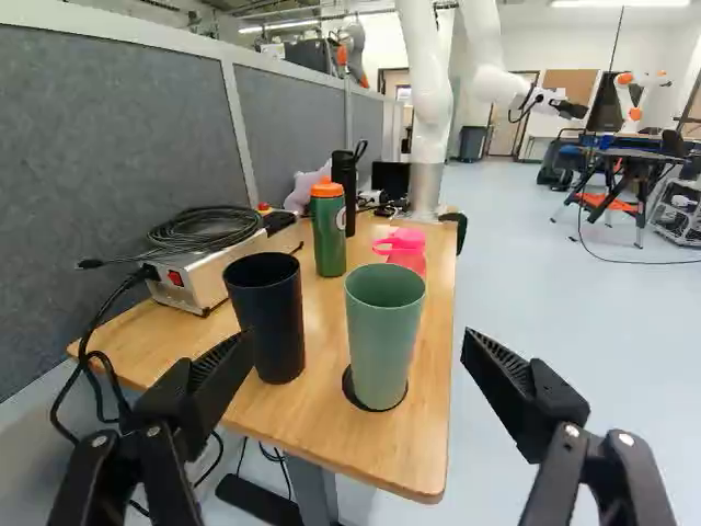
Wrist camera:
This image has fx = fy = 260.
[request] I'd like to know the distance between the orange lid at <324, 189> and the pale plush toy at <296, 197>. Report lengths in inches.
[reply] Roughly 20 inches.
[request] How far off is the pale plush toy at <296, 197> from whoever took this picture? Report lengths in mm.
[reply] Close to 975 millimeters.
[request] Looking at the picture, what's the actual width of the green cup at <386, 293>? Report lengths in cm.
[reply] 7 centimeters or so.
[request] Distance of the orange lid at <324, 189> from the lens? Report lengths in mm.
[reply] Around 520 millimeters.
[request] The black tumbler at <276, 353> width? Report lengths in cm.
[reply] Somewhere near 7 centimeters.
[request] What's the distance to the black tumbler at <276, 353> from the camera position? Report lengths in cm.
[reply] 33 centimeters from the camera.
